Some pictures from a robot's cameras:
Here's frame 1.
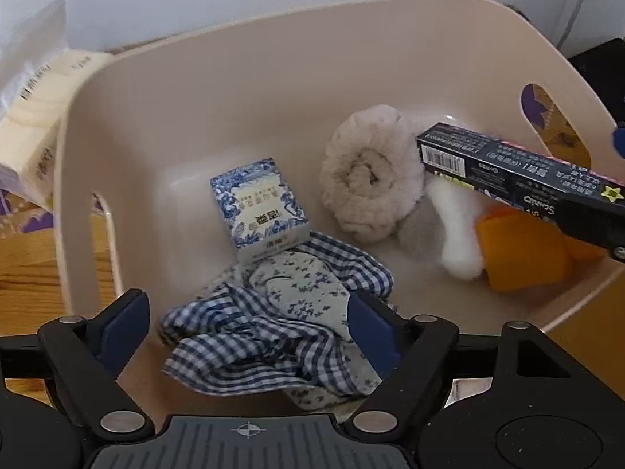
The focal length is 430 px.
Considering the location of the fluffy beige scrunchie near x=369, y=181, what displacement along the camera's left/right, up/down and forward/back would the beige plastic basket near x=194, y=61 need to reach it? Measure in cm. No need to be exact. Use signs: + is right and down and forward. [11, 7, 3]
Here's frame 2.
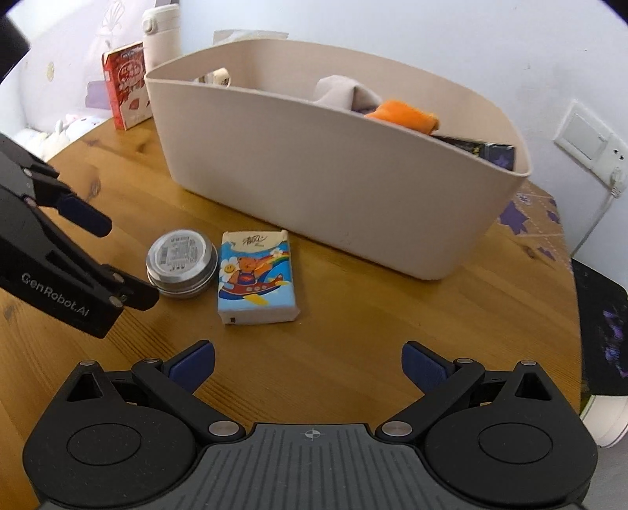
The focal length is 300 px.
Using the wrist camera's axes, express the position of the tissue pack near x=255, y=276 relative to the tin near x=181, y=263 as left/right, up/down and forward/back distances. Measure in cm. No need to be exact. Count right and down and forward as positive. [5, 1, 0]
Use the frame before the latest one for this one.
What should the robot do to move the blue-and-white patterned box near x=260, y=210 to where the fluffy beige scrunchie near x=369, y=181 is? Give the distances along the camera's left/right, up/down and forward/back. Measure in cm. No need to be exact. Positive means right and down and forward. [7, -2, -1]
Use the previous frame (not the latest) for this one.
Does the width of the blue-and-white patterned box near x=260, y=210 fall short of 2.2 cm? No.
